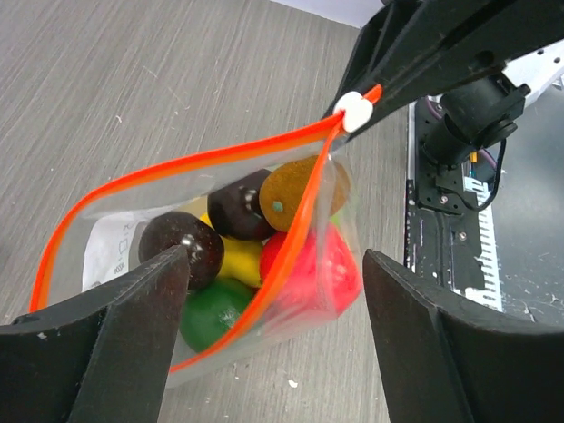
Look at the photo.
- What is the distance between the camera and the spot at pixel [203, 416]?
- About 13.0 inches from the camera.
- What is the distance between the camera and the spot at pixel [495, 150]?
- About 22.3 inches from the camera.
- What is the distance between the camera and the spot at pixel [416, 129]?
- About 21.4 inches from the camera.
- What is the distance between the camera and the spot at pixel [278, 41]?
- About 22.8 inches from the camera.
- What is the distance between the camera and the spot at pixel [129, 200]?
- About 8.0 inches from the camera.
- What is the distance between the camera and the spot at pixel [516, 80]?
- About 15.5 inches from the camera.
